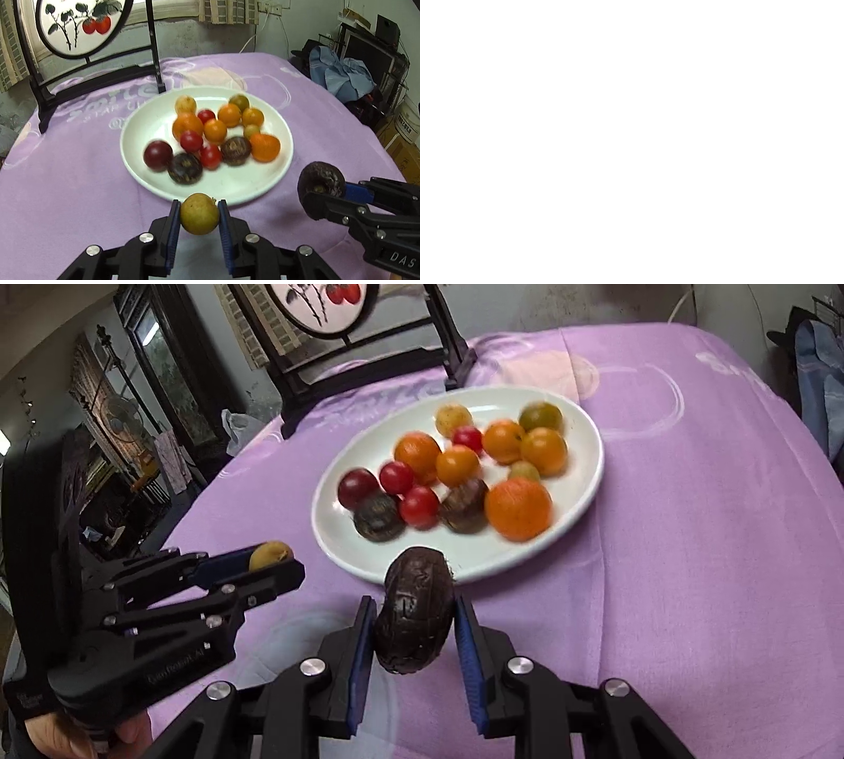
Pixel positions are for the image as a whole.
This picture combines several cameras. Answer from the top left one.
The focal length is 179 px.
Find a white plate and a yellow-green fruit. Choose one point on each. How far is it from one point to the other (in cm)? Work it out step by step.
White plate: at (146, 129), depth ≈ 28.3 cm
Yellow-green fruit: at (199, 213), depth ≈ 10.5 cm
Difference in the image plane ≈ 11.9 cm
Depth difference = 28.3 − 10.5 = 17.8 cm
Straight-line distance = √(difference in the image plane² + depth difference²) = √(11.9² + 17.8²) = 21.4 cm
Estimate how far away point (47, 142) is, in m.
0.29
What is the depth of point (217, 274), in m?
0.15
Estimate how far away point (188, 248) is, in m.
0.17
